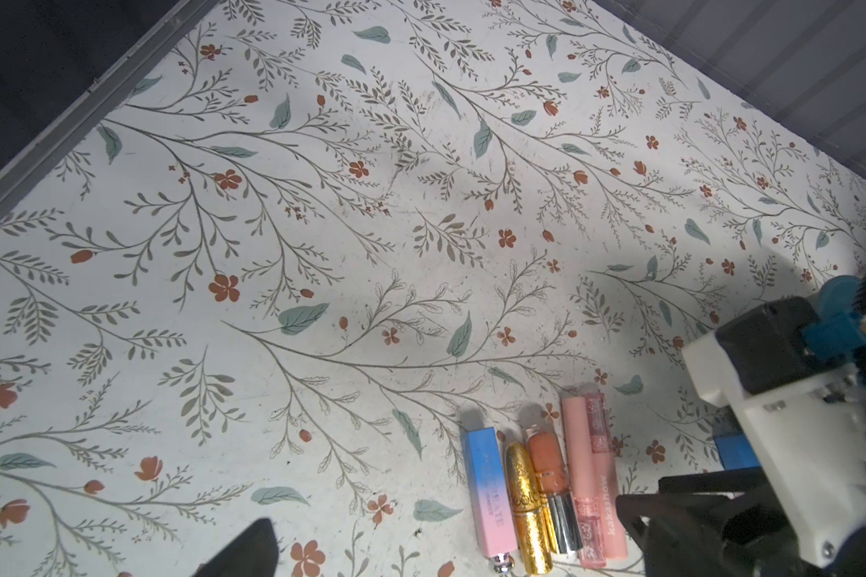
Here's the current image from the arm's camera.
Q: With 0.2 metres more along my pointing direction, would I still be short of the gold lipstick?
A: No.
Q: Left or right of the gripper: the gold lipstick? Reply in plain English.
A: Right for the gold lipstick.
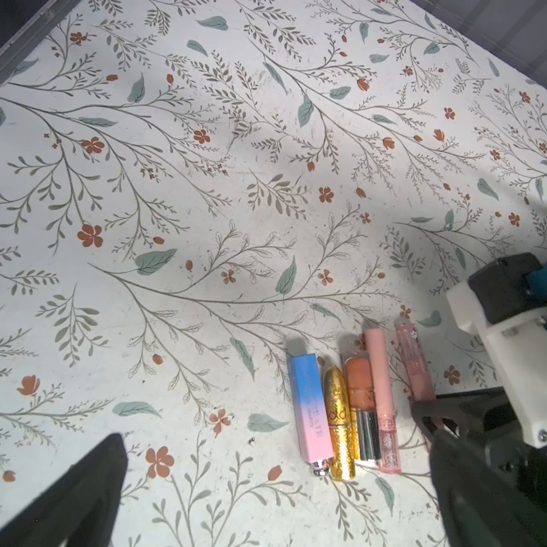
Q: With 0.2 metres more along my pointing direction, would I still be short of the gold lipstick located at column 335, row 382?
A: No.
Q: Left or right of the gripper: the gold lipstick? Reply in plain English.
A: Right for the gold lipstick.
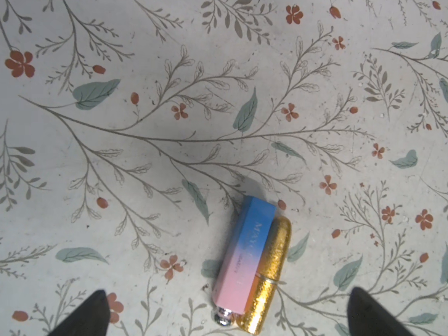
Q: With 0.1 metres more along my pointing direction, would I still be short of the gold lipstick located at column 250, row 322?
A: No.
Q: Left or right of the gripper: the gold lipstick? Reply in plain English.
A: Right for the gold lipstick.
